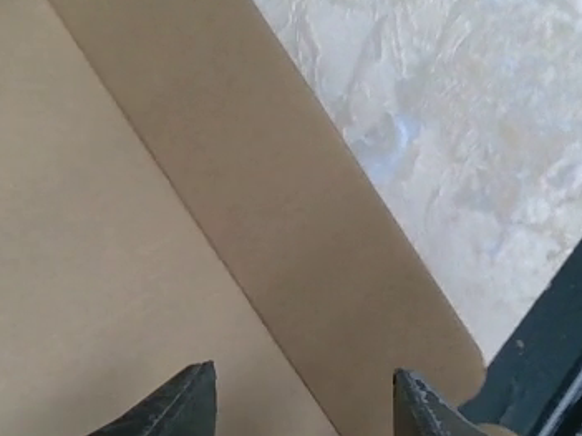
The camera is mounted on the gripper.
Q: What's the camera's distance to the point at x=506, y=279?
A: 22.7 centimetres
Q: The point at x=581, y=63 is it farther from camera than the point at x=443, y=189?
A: yes
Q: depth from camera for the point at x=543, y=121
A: 25.2 centimetres
